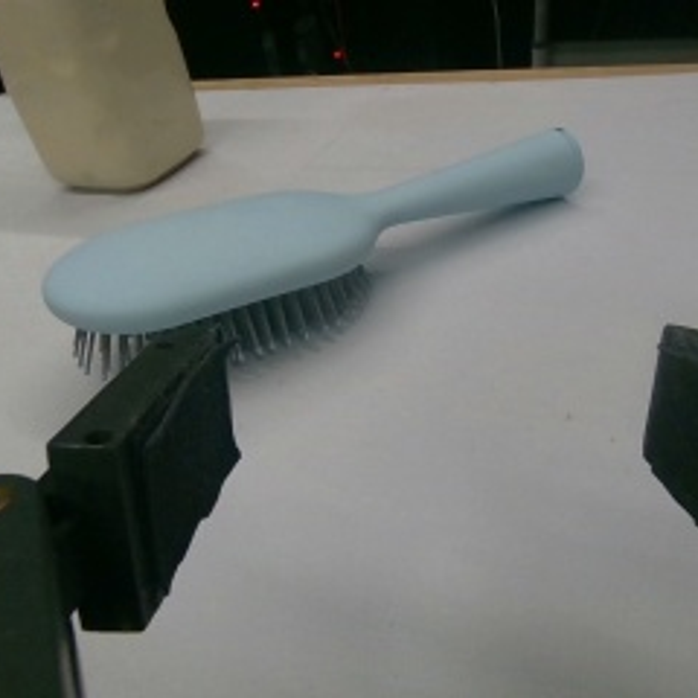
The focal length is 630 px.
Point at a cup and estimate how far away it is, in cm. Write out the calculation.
Location: (94, 88)
Edge pixels: (18, 112), (179, 37)
Apparent size = sqrt((179 - 18)^2 + (112 - 37)^2) = 178 px
Physical size ≈ 9.9 cm
Depth = focal length * physical size / apparent size = 630 * 9.9 / 178 = 35.0 cm
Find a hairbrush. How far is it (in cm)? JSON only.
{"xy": [254, 254], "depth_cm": 21.0}
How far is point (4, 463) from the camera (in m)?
0.205
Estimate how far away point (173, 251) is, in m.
0.212
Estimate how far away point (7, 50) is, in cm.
32.8
